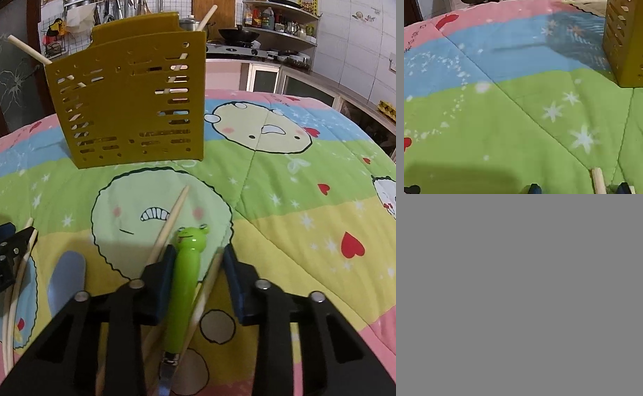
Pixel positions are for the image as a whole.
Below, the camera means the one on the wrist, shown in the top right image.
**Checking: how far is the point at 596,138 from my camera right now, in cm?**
13 cm

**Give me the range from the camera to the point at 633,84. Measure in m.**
0.16 m

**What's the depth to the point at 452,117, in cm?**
17 cm

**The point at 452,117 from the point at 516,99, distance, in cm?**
5 cm

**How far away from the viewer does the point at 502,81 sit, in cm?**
19 cm

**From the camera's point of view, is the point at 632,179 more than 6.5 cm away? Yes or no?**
Yes

